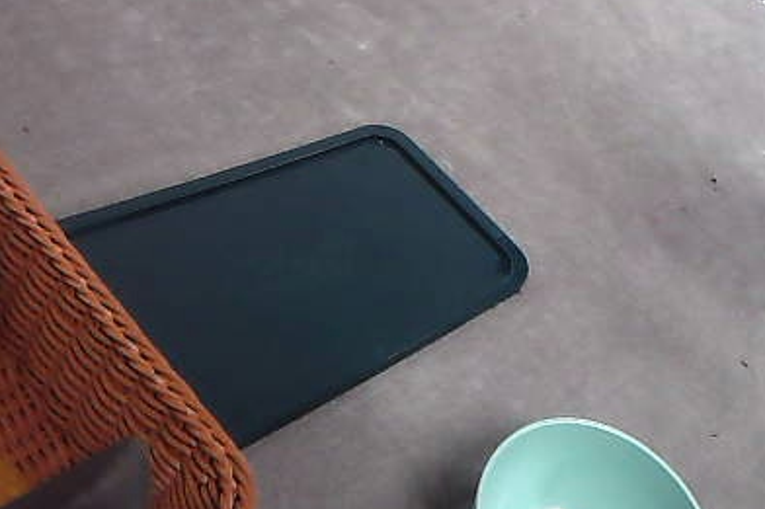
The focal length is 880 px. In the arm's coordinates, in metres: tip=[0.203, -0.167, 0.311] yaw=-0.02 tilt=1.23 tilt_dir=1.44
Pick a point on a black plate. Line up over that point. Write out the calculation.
Black plate: pixel (285, 274)
Going straight down, the gripper lands: below the picture
Gap right in the picture ≈ -0.039 m
Gap up in the picture ≈ 0.301 m
Picture right, in the arm's axes = (cos(yaw), sin(yaw)) = (cos(-0.02), sin(-0.02)) = (1.000, -0.020)
Picture up, in the arm's axes = (-sin(yaw), cos(yaw)) = (0.020, 1.000)
Move = gap right · picture right + gap up · picture up = -0.039 · (1.000, -0.020) + 0.301 · (0.020, 1.000) = (-0.033, 0.302) m
New position = tip + move = (0.203, -0.167) + (-0.033, 0.302) = (0.170, 0.135) m
Length of the move = √((-0.033)² + 0.302²) = 0.304 m
Lined up before the move (within 0.02 m)? 0.304 ≥ 0.02, so no
